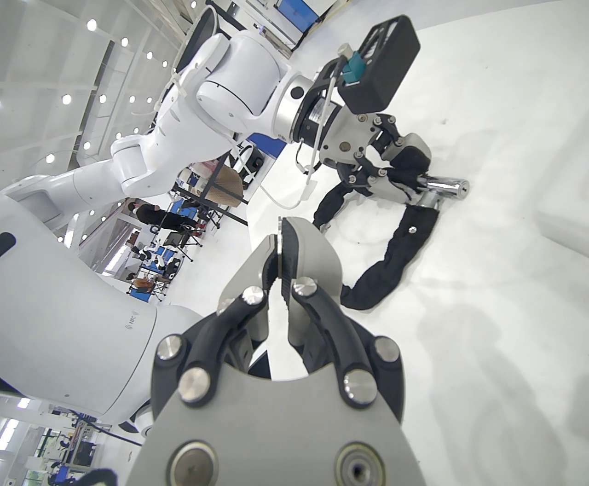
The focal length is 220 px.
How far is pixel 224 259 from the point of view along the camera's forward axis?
310.8 centimetres

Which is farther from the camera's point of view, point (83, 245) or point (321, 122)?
point (83, 245)

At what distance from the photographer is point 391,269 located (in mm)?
222

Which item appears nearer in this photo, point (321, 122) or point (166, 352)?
point (166, 352)

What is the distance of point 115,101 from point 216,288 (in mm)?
5116

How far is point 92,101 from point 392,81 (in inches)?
252.34

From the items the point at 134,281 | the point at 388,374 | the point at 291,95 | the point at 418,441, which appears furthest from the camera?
the point at 134,281

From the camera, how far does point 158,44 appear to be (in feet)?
15.940

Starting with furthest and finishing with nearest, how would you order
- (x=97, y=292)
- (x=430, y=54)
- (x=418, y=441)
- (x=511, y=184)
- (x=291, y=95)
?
(x=97, y=292) > (x=430, y=54) > (x=291, y=95) > (x=511, y=184) > (x=418, y=441)

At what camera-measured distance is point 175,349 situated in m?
0.067

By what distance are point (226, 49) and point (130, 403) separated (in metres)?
0.543

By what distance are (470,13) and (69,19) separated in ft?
16.868

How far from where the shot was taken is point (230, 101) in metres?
0.244

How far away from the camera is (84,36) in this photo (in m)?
3.326

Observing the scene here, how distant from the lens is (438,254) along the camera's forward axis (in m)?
0.205

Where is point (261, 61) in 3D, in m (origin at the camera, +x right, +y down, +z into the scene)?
(-0.027, -0.189, 0.239)

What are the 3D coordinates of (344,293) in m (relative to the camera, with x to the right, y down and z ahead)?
(0.066, 0.071, 0.245)

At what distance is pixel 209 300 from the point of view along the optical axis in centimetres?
282.4

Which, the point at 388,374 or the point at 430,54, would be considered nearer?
the point at 388,374

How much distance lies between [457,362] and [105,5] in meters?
5.985

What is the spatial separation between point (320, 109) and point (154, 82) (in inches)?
276.74

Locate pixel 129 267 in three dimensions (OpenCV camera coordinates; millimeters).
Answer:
(-3804, 889, 5234)

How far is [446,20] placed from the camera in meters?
1.339
